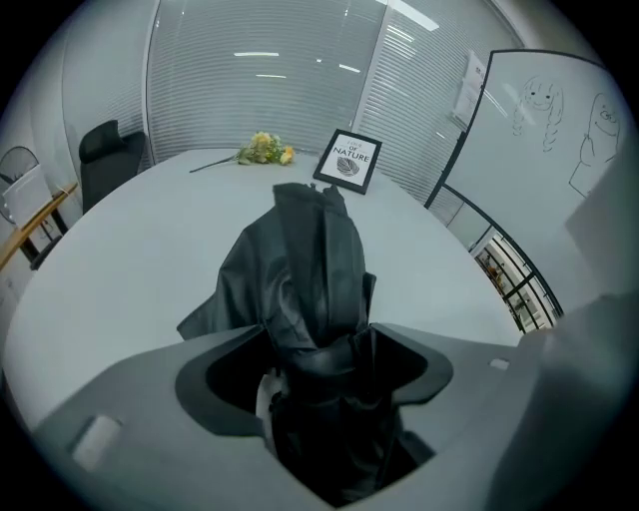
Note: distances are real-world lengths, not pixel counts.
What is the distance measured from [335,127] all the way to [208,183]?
2.060 ft

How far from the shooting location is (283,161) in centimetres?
43.1

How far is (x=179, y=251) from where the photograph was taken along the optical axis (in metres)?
0.14

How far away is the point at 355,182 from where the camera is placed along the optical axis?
378mm

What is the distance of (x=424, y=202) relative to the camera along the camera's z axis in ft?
3.00

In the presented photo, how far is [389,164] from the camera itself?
72.6 centimetres

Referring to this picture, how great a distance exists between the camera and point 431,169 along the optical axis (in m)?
0.74

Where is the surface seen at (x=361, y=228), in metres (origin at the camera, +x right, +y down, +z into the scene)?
(0.077, -0.045, 0.252)

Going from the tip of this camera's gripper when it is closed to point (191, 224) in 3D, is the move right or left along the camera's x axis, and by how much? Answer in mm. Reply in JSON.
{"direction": "left", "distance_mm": 192}

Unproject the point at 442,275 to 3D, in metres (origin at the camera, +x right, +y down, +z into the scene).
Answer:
(0.207, 0.036, 0.206)

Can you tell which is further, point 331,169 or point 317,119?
point 317,119

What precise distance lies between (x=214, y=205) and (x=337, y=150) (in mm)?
374

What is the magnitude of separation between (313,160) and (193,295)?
645mm

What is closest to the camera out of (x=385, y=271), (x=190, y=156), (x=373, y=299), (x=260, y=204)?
(x=373, y=299)

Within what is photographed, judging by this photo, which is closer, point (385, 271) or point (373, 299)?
point (373, 299)

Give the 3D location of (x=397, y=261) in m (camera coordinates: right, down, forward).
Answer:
(0.118, 0.011, 0.206)

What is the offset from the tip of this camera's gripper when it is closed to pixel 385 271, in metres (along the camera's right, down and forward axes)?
(0.081, -0.030, 0.077)

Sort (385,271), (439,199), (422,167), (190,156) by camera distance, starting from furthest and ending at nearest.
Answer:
1. (439,199)
2. (422,167)
3. (190,156)
4. (385,271)

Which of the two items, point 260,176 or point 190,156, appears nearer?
point 260,176

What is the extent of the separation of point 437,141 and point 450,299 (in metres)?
0.99

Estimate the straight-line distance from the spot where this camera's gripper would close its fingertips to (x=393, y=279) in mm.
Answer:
115

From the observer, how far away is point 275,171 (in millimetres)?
389

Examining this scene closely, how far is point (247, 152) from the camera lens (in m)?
0.38

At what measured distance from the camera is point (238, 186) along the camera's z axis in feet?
0.94

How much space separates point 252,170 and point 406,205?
468 mm

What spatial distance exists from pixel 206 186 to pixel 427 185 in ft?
3.84
